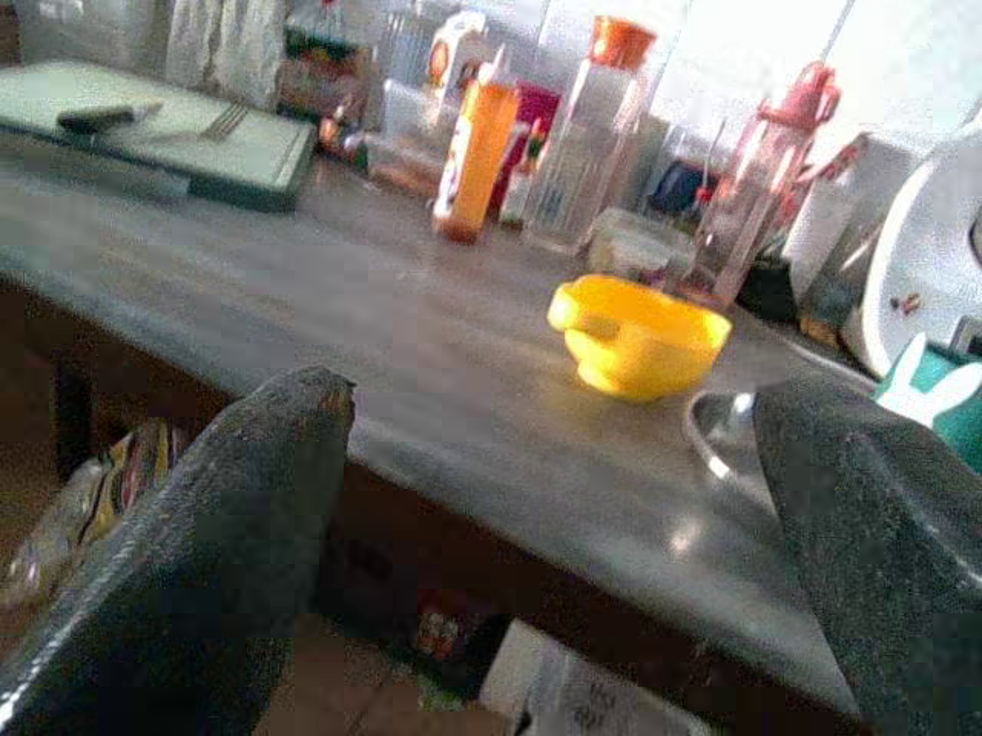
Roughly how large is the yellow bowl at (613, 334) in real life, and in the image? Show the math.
Actual size ~ 10.5 cm
Edges: (550, 311), (708, 370)
Size in pixels = sqrt((708 - 550)**2 + (370 - 311)**2) = 169 px
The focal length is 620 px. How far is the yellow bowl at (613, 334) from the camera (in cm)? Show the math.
Depth = focal length * actual size / size in pixels = 620 * 10.5 / 169 = 38.5 cm
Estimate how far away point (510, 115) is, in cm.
57.9
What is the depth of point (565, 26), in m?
0.818
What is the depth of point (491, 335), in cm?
45.8
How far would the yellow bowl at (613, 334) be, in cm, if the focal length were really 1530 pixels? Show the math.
Depth = focal length * actual size / size in pixels = 1530 * 10.5 / 169 = 95.1 cm
